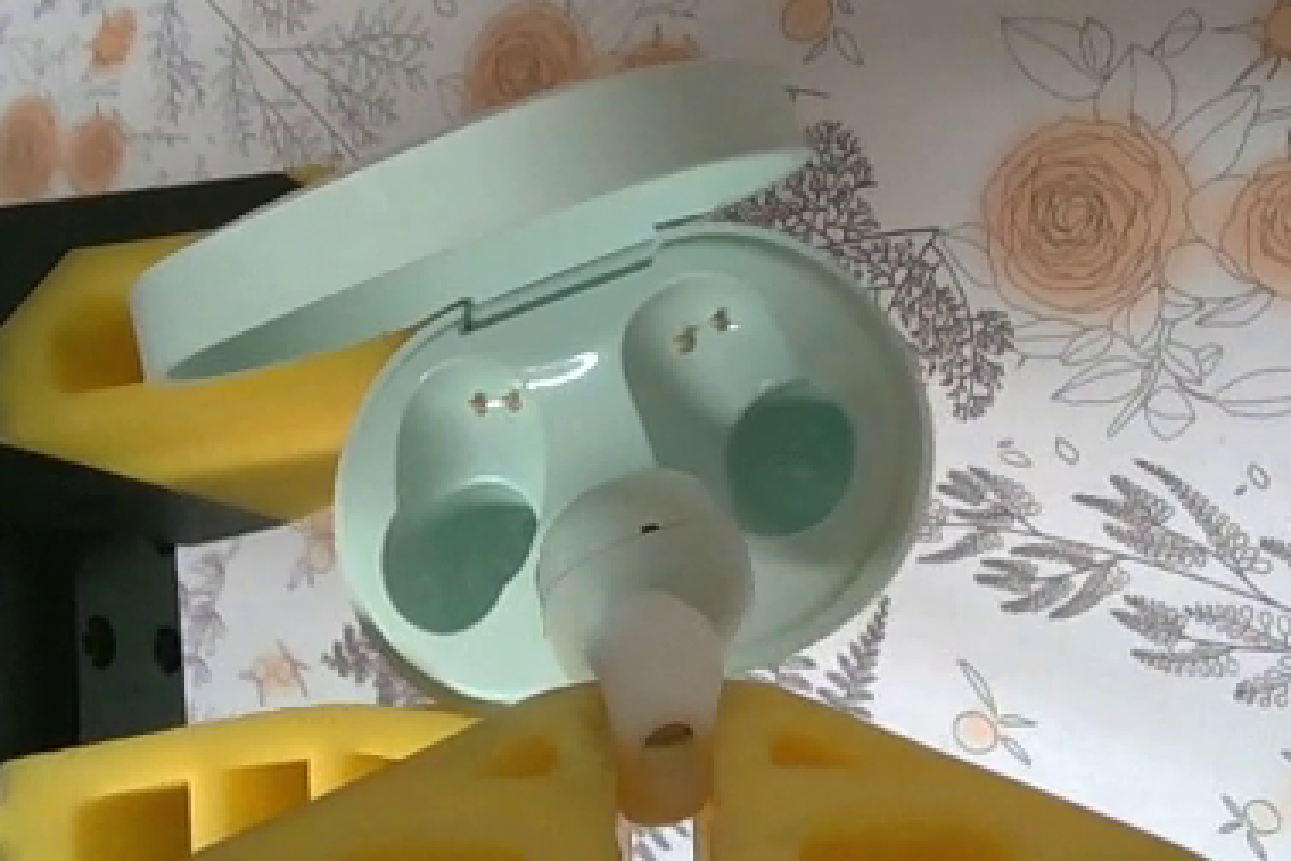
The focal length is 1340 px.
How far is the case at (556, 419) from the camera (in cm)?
12.9
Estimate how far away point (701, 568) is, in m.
0.090
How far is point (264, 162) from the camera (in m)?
0.393
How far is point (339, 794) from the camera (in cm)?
7.5
